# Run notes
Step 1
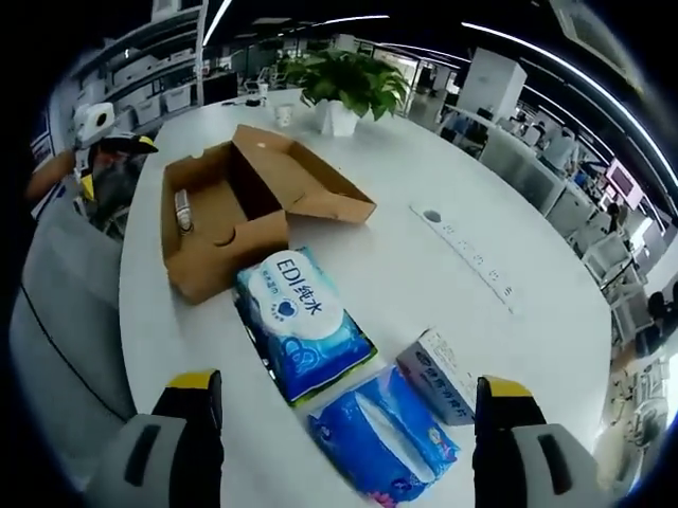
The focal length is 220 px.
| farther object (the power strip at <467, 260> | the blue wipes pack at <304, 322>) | The power strip |
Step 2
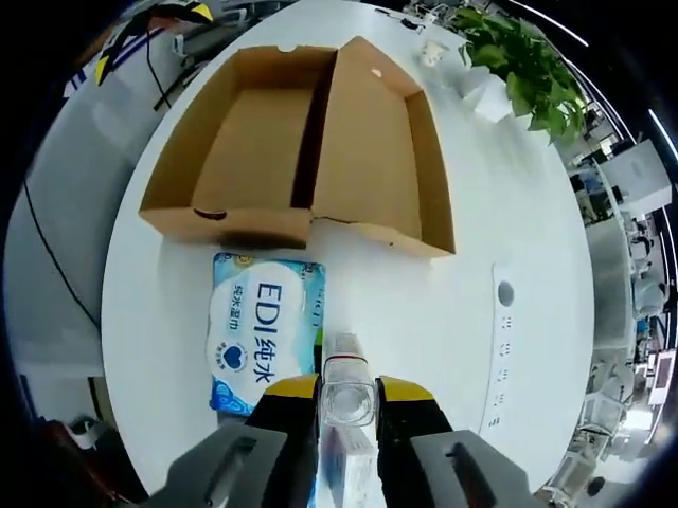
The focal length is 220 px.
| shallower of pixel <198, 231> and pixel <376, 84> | Pixel <198, 231> |
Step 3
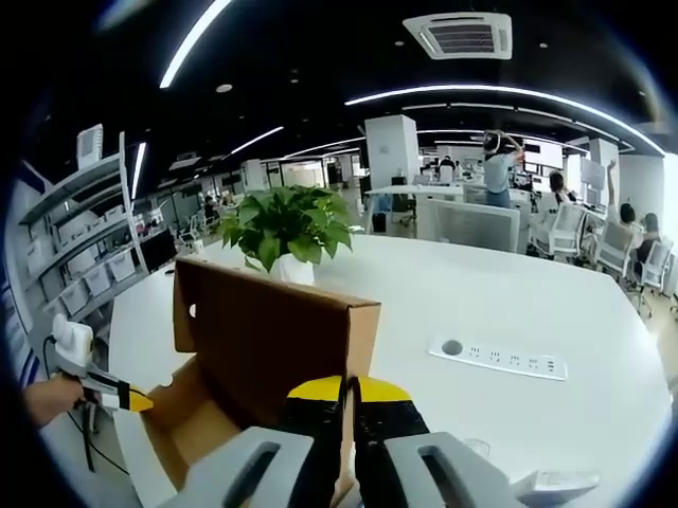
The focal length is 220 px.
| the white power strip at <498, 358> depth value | 32 centimeters |
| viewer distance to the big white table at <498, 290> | 51 centimeters |
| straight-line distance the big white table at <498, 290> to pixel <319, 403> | 60 centimeters |
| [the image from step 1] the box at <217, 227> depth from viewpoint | 32 centimeters |
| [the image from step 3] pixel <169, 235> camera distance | 197 centimeters |
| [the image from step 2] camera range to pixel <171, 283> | 19 centimeters |
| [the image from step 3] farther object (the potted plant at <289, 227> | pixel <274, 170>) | Pixel <274, 170> |
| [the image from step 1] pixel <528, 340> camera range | 29 centimeters |
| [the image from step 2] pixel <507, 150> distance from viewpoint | 37 centimeters |
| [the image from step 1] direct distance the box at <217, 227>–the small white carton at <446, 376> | 38 centimeters |
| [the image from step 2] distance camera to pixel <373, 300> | 24 centimeters |
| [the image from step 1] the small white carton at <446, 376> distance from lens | 18 centimeters |
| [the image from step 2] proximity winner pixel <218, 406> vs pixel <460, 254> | Pixel <218, 406> |
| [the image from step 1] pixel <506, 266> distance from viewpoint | 38 centimeters |
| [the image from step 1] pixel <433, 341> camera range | 20 centimeters |
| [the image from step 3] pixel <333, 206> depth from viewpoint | 56 centimeters |
